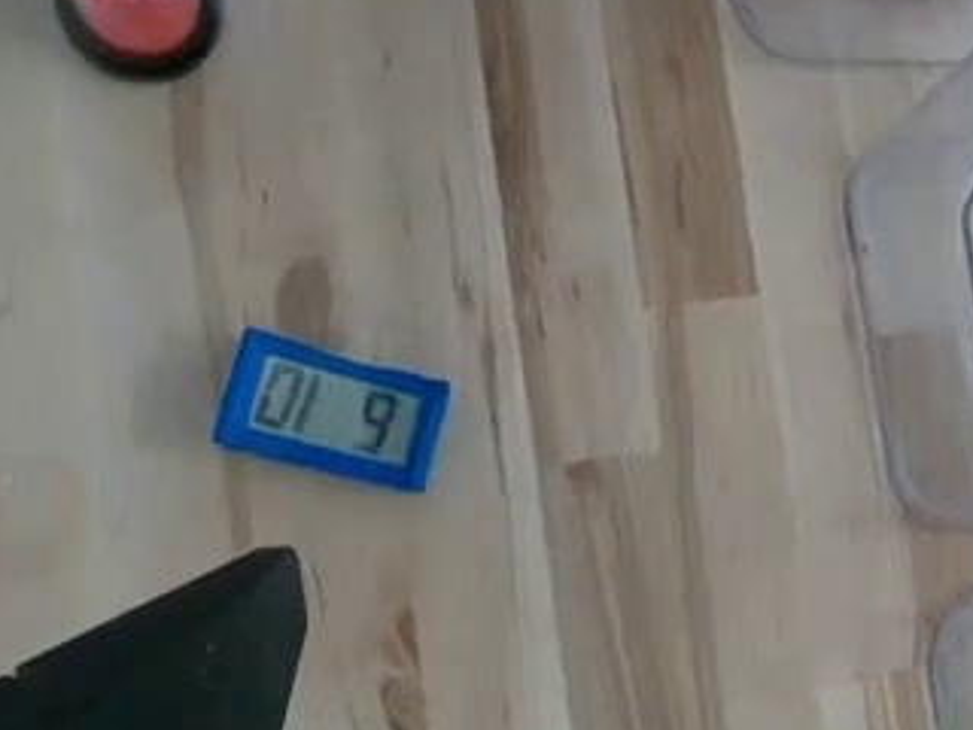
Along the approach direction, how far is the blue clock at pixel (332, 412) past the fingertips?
It's 17.7 centimeters.
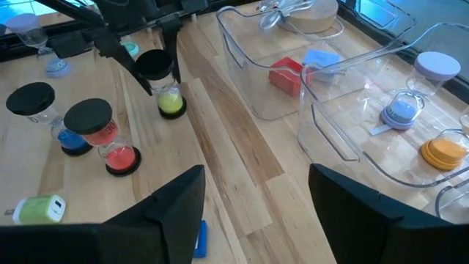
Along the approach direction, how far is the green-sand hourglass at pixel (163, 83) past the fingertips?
It's 21.2 centimeters.
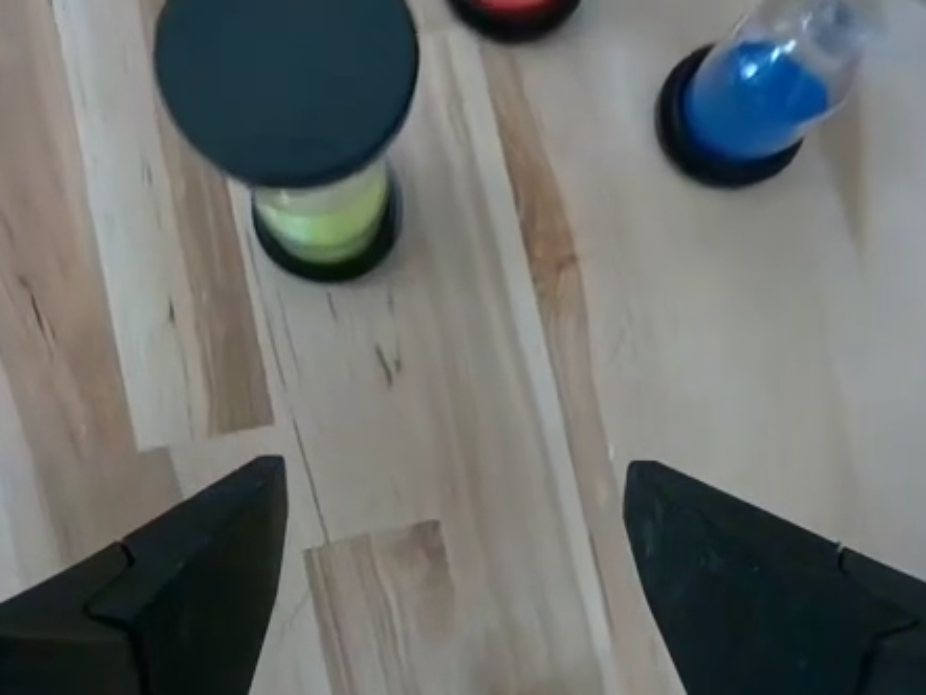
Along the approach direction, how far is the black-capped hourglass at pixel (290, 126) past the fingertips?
It's 2.7 centimeters.
